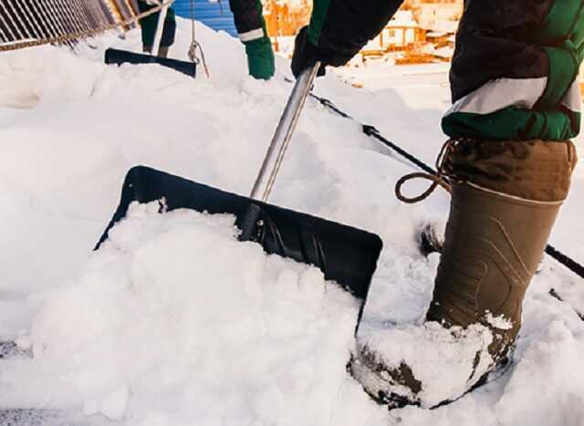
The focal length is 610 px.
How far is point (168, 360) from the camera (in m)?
0.82
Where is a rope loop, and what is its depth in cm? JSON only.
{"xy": [432, 177], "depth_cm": 94.6}
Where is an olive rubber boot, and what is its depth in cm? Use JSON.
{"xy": [484, 253], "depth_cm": 87.5}
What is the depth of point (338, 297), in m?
0.94
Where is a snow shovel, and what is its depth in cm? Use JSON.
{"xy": [265, 217], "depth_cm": 99.4}
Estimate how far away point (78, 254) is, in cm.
110.9
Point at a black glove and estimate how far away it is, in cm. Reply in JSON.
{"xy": [313, 55], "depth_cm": 116.4}
